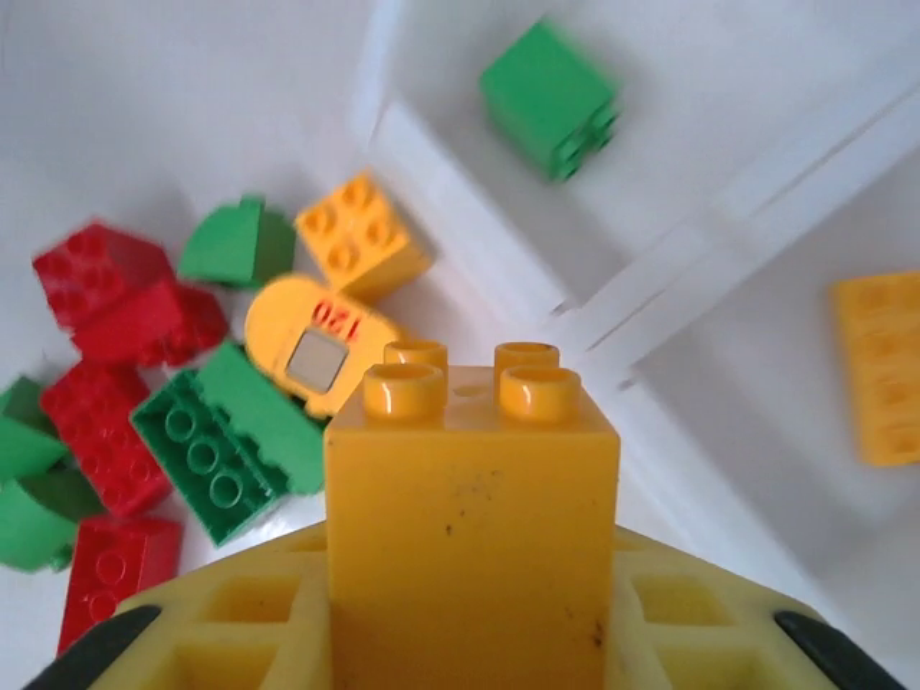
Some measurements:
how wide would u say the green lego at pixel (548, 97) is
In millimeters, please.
~46 millimeters
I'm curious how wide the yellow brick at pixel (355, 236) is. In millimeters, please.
~33 millimeters
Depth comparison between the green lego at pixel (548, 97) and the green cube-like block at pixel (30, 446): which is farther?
the green cube-like block
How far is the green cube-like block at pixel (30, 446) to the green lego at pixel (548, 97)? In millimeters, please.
~245 millimeters
